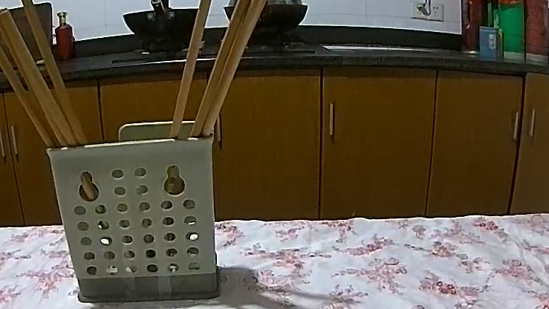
Horizontally speaking, does the perforated utensil holder at pixel <137, 197> need to move left or right to be in the middle of the image? -> right
Is the perforated utensil holder at pixel <137, 197> more than 9 cm wide from edge to edge? (Y/N) -> Y
